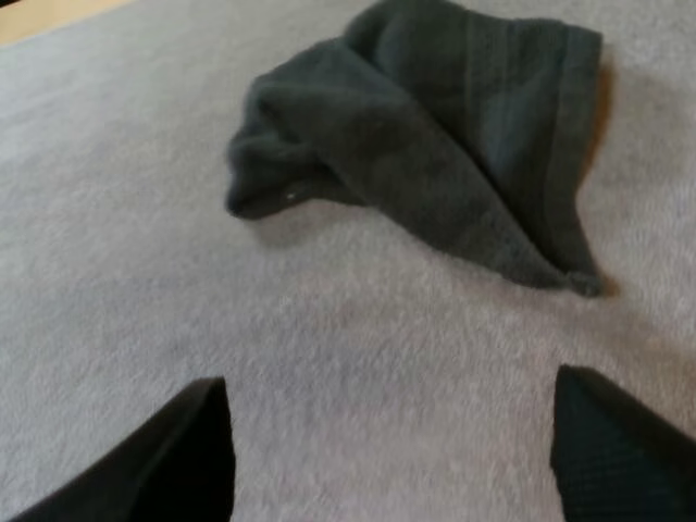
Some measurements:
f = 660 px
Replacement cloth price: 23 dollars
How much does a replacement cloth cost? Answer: A replacement cloth costs 23 dollars.
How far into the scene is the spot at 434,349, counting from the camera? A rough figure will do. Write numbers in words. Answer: thirty-four centimetres
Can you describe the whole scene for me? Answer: A dark, crumpled cloth lies on a pale grey, soft-looking surface. Two dark gripper fingers reach in from the bottom corners, and a bit of light tan shows at the top left.
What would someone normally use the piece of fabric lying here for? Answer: It looks like a small cloth or towel, normally used for wiping or drying things.
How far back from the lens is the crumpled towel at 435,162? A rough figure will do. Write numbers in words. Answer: thirty-five centimetres
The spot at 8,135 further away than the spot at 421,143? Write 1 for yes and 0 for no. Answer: 1
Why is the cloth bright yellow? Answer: It isn't yellow; it's dark grey-green.
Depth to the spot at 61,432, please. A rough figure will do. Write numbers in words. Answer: forty centimetres
